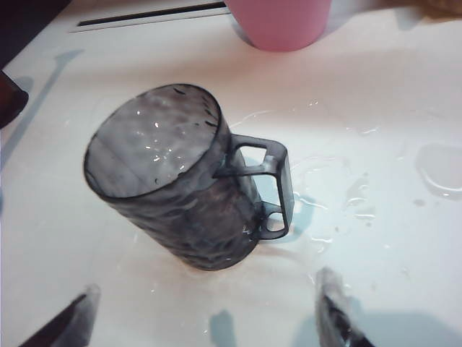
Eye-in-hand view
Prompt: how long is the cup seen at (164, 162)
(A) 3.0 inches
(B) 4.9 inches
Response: B

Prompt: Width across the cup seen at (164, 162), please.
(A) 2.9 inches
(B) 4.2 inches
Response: A

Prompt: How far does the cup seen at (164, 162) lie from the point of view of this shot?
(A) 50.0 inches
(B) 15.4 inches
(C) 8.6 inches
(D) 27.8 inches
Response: C

